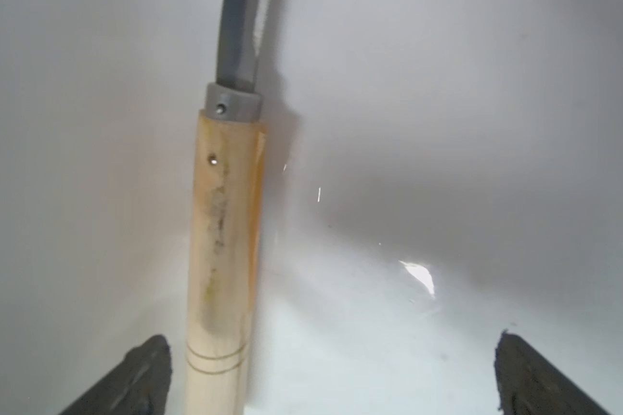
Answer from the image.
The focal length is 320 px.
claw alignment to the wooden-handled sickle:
1 in to the left and 2 in up.
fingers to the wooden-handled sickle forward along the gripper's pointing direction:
1 in.
